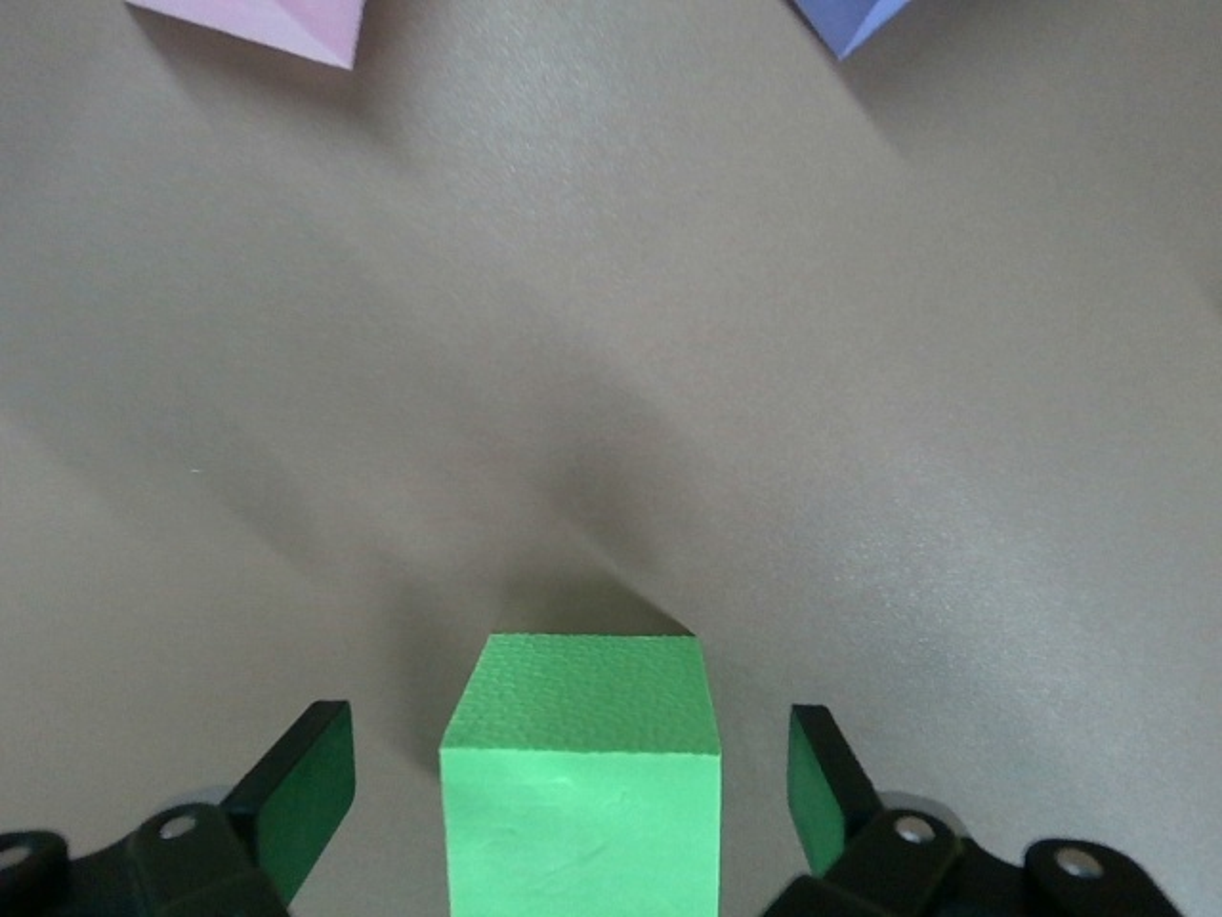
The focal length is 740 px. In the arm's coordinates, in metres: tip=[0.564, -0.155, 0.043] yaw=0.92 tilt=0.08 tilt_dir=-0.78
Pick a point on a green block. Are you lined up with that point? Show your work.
Green block: at (583, 776)
Where the gripper would land: (570, 746)
Gap right in the image ≈ 0.003 m
Gap up in the image ≈ -0.003 m
Image right, in the arm's axes = (cos(yaw), sin(yaw)) = (cos(0.92), sin(0.92)) = (0.606, 0.796)
Image up, in the arm's axes = (-sin(yaw), cos(yaw)) = (-0.796, 0.606)
Move = gap right · image right + gap up · image up = 0.003 · (0.606, 0.796) + (-0.003) · (-0.796, 0.606) = (0.004, 0.001) m
New position = tip + move = (0.564, -0.155) + (0.004, 0.001) = (0.568, -0.154) m
Length of the move = √(0.004² + 0.001²) = 0.004 m
Lined up (within 0.02 m)? 0.004 < 0.02, so yes
